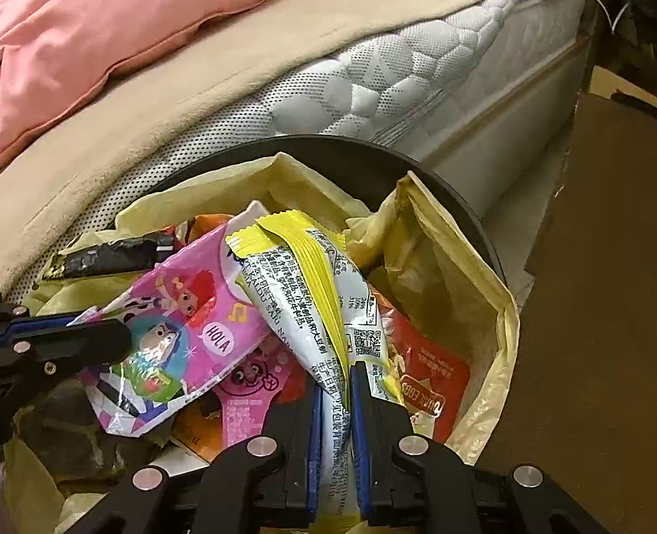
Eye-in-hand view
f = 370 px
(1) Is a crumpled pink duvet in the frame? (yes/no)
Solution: Yes.
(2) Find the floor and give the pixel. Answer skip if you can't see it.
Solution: (633, 238)
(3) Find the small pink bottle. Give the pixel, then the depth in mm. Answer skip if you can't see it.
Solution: skip
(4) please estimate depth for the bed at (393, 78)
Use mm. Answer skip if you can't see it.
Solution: The depth is 267mm.
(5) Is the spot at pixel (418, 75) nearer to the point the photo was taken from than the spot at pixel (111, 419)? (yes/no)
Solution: No.
